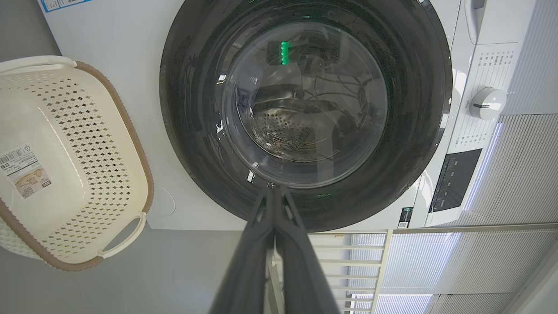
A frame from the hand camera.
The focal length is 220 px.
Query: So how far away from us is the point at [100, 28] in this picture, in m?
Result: 0.333
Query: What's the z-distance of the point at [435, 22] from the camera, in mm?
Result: 262
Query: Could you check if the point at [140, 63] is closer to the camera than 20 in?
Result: yes
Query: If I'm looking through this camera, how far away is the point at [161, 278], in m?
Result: 0.640
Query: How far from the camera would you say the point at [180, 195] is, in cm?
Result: 49.5
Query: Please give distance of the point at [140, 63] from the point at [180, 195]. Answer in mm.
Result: 282
